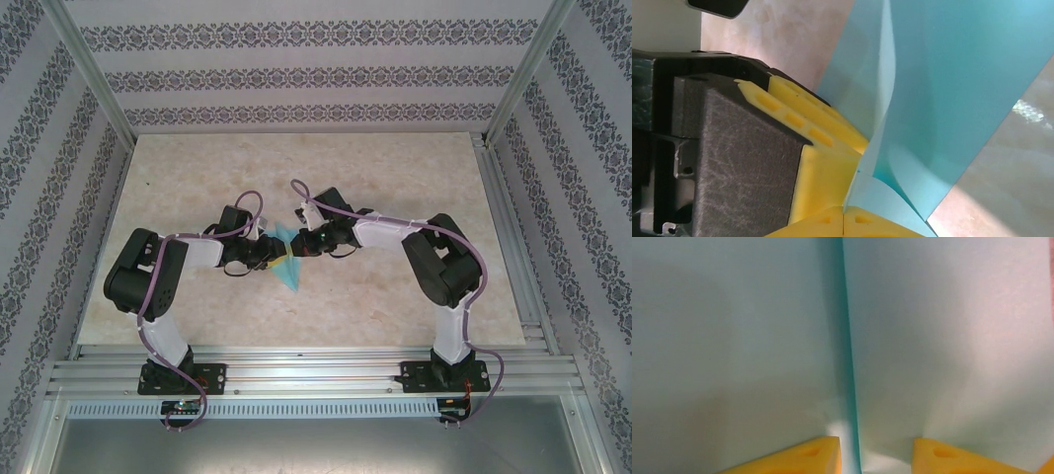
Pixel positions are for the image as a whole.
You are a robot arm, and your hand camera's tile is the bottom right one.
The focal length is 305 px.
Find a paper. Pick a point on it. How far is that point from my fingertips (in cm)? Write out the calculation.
Where the fingertips would meet: pixel (876, 451), depth ≈ 9.4 cm
Paper: pixel (940, 307), depth ≈ 8.5 cm
Forward = object depth - fingertip depth = 8.5 - 9.4 = -0.9 cm
Right of the fingertips ≈ 1.8 cm
Down from the fingertips ≈ -4.3 cm
Distance = √(forward² + right² + down²) = √((-0.9)² + 1.8² + (-4.3)²) = 4.7 cm
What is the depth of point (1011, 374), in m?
0.091
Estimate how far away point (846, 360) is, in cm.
9.0
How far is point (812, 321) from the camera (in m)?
0.077
